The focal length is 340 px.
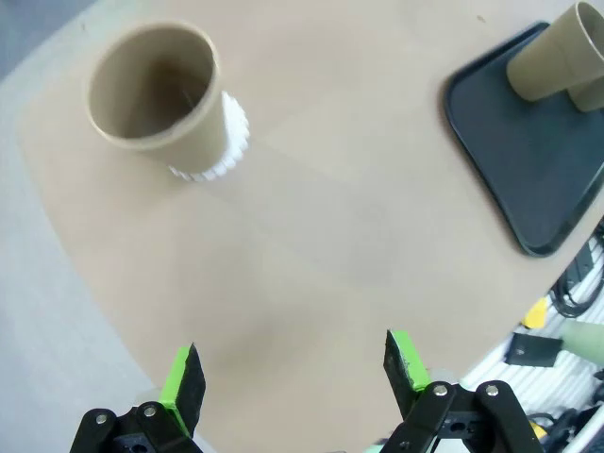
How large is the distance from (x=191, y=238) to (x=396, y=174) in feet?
0.723

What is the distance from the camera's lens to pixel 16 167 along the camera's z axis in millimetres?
1001

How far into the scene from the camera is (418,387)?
0.337 ft

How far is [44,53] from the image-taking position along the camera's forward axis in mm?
1060

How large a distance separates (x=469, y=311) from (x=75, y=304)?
1.181 metres

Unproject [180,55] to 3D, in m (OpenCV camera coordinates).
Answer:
(-0.081, -0.125, 0.208)

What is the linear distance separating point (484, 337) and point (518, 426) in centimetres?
33.9

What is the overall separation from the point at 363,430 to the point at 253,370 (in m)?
0.148

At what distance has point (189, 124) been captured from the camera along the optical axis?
0.173 metres

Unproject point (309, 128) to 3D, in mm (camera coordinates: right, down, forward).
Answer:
(13, -107, 337)

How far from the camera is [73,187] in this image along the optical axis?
1.006ft

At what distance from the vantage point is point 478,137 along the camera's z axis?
35.4 centimetres

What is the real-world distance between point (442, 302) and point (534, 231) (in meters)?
0.162

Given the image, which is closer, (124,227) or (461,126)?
(124,227)

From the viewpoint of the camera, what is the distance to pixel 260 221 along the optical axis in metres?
0.330

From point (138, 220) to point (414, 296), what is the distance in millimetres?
297

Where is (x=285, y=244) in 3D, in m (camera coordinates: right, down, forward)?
(-0.010, 0.011, 0.333)

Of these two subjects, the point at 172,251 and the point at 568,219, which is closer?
the point at 172,251

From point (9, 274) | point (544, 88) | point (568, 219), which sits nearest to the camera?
point (544, 88)

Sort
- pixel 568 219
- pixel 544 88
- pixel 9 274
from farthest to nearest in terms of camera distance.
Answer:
pixel 9 274
pixel 568 219
pixel 544 88

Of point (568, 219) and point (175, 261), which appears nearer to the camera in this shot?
point (175, 261)

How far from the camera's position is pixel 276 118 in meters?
0.333

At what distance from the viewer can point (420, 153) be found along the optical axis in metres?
0.351
